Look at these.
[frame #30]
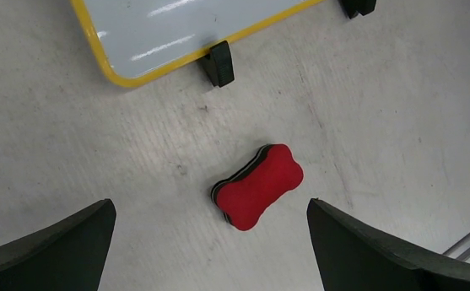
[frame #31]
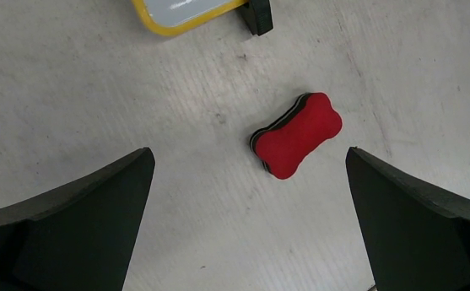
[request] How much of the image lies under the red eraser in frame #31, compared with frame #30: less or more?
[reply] More
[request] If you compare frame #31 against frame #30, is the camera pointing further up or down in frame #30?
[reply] Up
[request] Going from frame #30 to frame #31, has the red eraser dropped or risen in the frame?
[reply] Risen
